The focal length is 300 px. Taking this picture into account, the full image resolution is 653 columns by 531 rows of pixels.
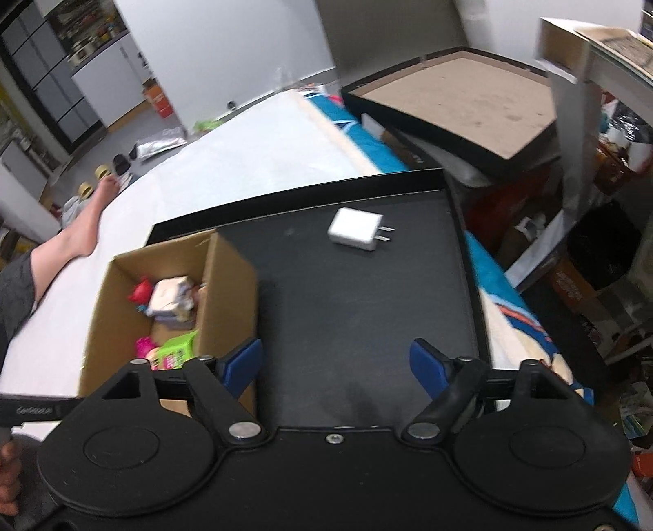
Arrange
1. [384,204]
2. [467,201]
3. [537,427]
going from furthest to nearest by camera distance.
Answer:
[467,201], [384,204], [537,427]

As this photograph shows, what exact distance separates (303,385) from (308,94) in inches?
20.27

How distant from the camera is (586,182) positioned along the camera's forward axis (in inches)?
11.85

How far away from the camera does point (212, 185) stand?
0.450 metres

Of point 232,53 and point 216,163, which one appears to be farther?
point 232,53

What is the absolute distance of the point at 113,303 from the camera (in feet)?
0.884

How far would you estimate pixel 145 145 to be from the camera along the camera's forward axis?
4.460 ft

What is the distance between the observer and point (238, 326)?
25.3 cm

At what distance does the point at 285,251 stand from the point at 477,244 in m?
0.218

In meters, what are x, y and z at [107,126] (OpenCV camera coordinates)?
(-1.985, -1.267, 1.866)

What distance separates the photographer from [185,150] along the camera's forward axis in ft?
1.751

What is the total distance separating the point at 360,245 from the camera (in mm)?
315

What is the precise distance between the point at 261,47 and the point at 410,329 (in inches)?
57.85

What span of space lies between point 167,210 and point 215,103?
3.732 feet

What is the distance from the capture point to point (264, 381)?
27.5cm

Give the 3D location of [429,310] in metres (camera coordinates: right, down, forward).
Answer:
(0.089, 0.037, 0.276)

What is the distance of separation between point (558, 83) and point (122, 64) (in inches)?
109.35

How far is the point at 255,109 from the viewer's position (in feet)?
1.759

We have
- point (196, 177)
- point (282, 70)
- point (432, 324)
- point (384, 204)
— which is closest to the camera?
point (432, 324)

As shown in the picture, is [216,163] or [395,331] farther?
[216,163]

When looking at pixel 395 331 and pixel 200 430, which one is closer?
pixel 200 430

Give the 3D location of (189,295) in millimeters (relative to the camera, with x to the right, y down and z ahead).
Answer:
(-158, 27, 301)

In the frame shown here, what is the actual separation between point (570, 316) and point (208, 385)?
2.040ft
